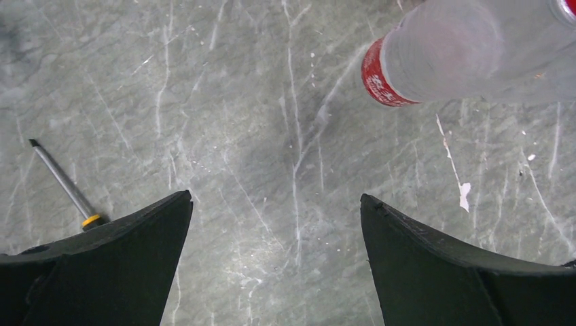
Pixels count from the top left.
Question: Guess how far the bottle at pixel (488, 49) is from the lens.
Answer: 12.6cm.

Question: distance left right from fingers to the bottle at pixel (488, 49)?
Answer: 9.3cm to the right.

